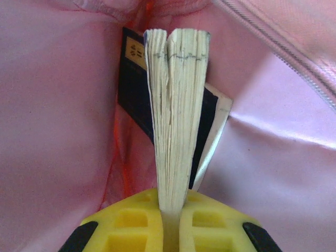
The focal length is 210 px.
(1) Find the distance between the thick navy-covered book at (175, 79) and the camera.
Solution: 6.5 centimetres
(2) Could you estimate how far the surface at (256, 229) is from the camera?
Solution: 6.0 centimetres
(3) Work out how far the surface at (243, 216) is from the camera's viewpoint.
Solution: 6.7 centimetres
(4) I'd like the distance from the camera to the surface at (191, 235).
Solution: 5.7 centimetres
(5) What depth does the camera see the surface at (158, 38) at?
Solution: 6.3 centimetres
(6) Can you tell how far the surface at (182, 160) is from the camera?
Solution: 7.0 centimetres
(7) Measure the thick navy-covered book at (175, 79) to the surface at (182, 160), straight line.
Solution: 2.7 centimetres
